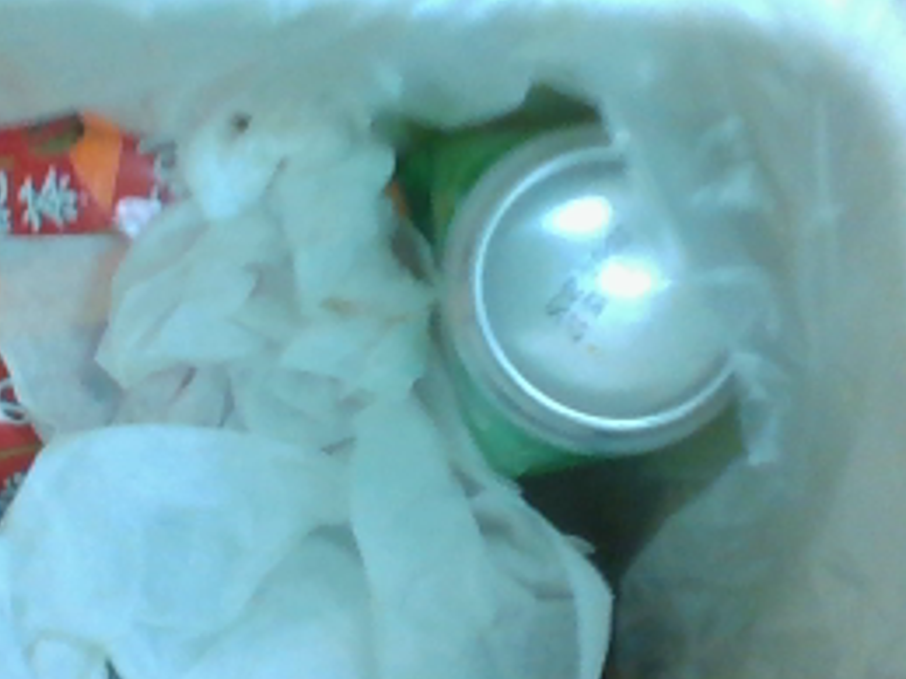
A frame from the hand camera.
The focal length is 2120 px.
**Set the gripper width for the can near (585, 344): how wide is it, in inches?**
1.8

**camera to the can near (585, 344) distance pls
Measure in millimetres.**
360

